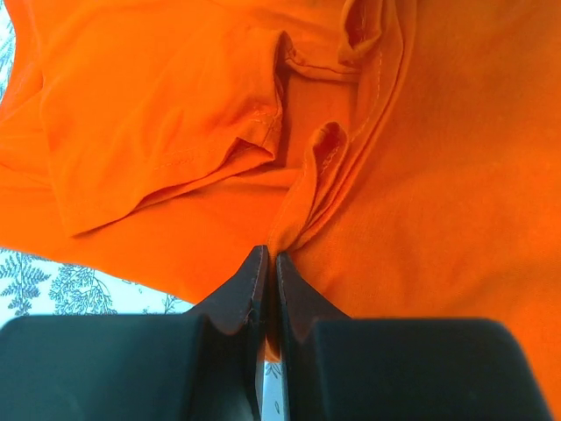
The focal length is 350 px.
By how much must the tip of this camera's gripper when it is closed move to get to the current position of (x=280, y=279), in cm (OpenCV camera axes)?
(0.3, 0.2, -4.5)

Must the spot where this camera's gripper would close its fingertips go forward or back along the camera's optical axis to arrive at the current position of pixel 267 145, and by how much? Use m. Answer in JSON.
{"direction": "forward", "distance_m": 0.024}

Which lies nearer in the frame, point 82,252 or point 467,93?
point 467,93

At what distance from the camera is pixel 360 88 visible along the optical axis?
179 mm

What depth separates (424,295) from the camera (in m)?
0.155

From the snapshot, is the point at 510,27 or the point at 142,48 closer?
the point at 510,27

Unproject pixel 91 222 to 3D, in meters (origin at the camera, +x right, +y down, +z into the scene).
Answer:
(-0.115, 0.005, 0.215)

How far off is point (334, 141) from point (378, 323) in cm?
13.5

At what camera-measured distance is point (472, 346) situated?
3.1cm

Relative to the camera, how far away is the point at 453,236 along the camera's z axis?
0.515ft

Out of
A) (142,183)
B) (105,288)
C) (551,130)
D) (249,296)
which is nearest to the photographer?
(249,296)

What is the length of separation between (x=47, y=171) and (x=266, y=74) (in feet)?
0.542

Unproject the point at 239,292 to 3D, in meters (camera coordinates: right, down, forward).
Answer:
(-0.009, 0.021, 0.093)

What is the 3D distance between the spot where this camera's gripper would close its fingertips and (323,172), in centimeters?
4.5

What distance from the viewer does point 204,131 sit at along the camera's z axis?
0.187 m

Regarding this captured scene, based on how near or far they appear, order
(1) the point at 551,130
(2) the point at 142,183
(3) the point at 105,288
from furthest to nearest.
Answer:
(3) the point at 105,288 → (2) the point at 142,183 → (1) the point at 551,130

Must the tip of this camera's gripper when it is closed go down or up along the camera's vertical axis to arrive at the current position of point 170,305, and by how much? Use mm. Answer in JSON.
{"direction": "down", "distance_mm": 36}

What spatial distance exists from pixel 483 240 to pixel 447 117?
0.061 m

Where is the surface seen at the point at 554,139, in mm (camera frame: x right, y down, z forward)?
(131, -35, 158)

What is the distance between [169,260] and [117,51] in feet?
0.467

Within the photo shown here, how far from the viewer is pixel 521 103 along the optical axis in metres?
0.162

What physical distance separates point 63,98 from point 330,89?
0.177 meters

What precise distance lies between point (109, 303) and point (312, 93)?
0.178m

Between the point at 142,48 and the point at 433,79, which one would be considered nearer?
the point at 433,79

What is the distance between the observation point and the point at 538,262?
0.149 metres

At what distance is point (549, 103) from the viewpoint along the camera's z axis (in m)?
0.160

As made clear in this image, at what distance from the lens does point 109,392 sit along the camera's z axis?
29 millimetres
